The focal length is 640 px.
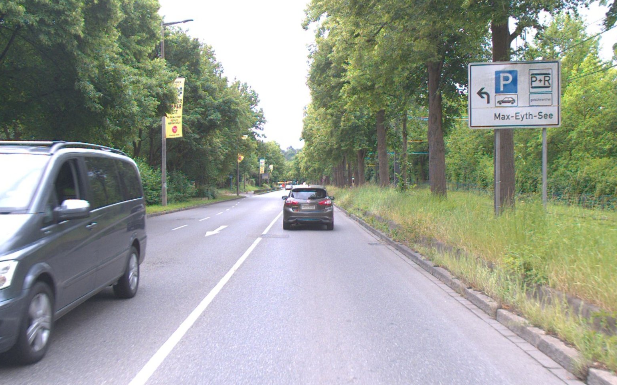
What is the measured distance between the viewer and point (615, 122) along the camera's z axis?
46899 millimetres

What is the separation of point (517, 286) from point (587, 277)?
1.13 metres

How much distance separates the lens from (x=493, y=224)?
1088cm

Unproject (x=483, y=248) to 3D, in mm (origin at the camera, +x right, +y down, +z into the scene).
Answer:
(2796, 843, 10208)

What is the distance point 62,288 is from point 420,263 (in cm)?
814

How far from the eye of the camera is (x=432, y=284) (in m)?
10.0

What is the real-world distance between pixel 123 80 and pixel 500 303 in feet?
63.4

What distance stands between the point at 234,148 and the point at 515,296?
58418 millimetres

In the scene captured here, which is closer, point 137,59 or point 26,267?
point 26,267

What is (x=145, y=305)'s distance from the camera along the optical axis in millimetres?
8225

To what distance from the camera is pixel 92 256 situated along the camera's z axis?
6.90 metres

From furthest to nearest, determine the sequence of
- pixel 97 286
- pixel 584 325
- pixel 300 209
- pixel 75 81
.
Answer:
pixel 75 81
pixel 300 209
pixel 97 286
pixel 584 325

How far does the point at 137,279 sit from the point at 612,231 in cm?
624

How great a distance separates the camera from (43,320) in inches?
234

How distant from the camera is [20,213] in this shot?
6.32 metres

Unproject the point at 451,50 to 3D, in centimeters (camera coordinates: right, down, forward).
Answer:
(489, -461, 2179)

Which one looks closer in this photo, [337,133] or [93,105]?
[93,105]

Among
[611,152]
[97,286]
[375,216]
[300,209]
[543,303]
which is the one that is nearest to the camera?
[543,303]

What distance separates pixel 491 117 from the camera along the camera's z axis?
1261 cm

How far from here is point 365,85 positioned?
96.9 feet

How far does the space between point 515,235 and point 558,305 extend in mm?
3193

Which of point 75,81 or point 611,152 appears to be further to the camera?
point 611,152

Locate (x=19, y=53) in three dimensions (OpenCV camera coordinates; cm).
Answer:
(-1149, -529, 2589)
